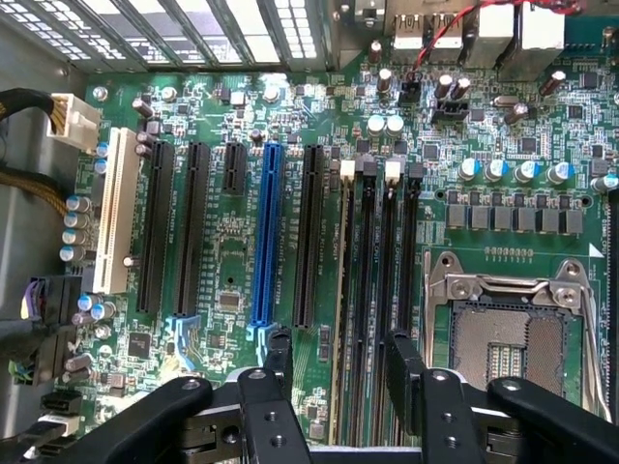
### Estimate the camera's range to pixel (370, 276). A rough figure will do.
18 cm.

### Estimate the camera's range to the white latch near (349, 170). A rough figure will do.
17 cm.

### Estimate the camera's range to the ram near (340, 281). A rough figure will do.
19 cm.

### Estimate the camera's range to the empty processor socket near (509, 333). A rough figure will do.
17 cm.

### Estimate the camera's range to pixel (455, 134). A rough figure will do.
19 cm.

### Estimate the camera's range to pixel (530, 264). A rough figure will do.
18 cm.

